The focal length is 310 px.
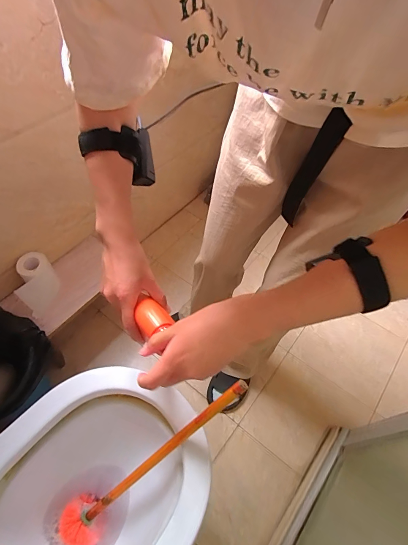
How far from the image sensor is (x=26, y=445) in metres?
0.474

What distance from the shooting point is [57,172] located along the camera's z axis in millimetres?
767

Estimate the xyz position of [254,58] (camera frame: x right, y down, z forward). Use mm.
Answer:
(36, -161, 254)

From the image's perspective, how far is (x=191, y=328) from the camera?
1.025ft

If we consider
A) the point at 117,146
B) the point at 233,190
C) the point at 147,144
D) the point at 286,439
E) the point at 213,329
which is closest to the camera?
the point at 213,329

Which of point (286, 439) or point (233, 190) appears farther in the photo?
point (286, 439)

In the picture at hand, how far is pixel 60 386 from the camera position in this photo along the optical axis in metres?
0.534

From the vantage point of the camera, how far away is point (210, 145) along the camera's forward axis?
1.301 metres

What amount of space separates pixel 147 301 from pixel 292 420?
73.7cm

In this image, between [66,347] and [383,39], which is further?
[66,347]

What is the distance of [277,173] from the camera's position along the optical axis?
1.635ft

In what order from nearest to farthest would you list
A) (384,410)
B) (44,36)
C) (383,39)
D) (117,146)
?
(383,39), (117,146), (44,36), (384,410)

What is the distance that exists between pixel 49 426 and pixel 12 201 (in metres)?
0.522

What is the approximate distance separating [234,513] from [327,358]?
0.560 metres

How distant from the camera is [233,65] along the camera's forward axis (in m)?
0.288

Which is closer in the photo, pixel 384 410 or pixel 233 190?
pixel 233 190

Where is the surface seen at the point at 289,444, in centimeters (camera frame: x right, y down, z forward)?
(24.7, 50.2, 86.8)

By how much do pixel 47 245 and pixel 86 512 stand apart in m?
0.672

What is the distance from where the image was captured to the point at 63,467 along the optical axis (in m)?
0.591

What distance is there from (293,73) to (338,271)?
0.544ft

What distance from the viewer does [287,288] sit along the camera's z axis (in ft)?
1.023

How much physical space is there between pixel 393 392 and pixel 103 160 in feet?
3.606

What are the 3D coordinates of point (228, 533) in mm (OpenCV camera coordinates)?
(62, 668, 730)
